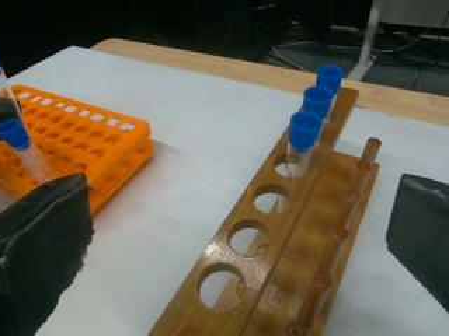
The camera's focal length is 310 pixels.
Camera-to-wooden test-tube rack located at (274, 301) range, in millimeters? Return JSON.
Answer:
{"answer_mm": 204}
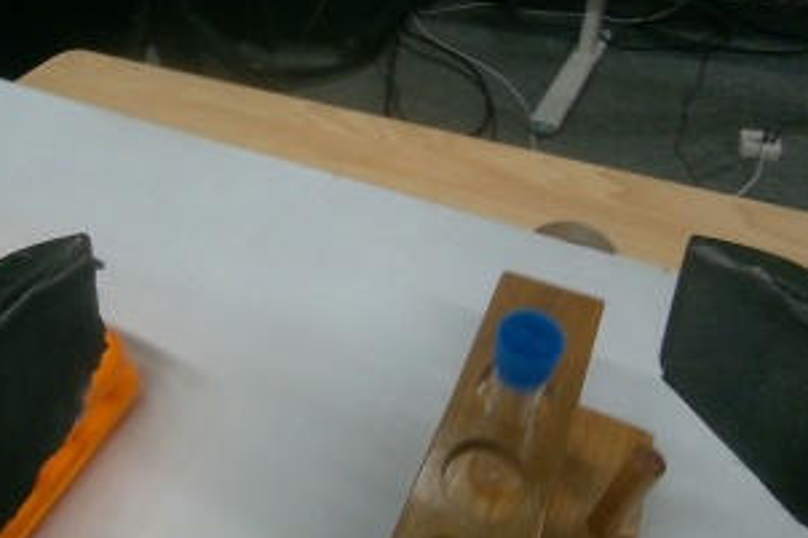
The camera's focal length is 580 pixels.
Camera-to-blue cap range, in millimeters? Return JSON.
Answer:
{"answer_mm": 144}
